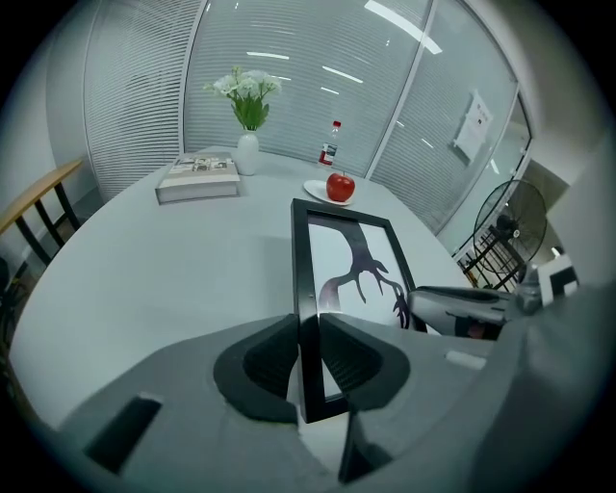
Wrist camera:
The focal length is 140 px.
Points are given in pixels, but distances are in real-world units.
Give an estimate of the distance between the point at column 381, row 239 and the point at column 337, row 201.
roughly 23.6 cm
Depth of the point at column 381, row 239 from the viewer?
roughly 17.7 cm
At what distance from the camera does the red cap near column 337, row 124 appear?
roughly 50.2 cm
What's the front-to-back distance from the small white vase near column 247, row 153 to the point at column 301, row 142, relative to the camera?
roughly 31.5 cm
